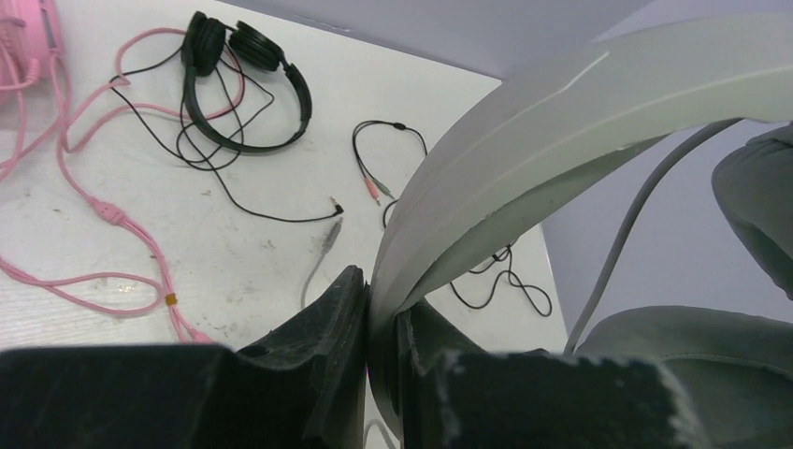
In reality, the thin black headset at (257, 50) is 16.2 centimetres wide.
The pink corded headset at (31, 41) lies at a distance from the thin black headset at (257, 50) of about 22.7 centimetres.
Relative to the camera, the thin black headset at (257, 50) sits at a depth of 51.2 centimetres.
